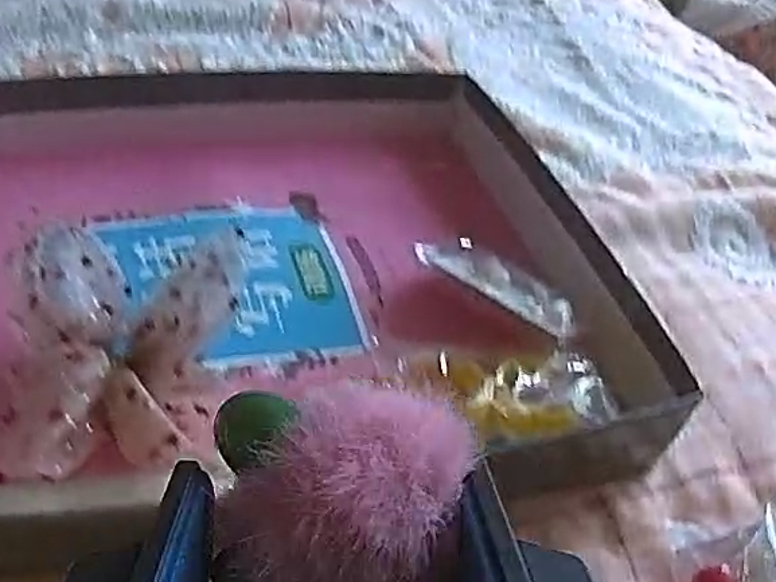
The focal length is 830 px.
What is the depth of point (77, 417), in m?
0.242
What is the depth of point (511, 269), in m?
0.329
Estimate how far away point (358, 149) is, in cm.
41.5
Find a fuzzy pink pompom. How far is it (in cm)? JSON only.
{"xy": [336, 532], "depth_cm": 10.3}
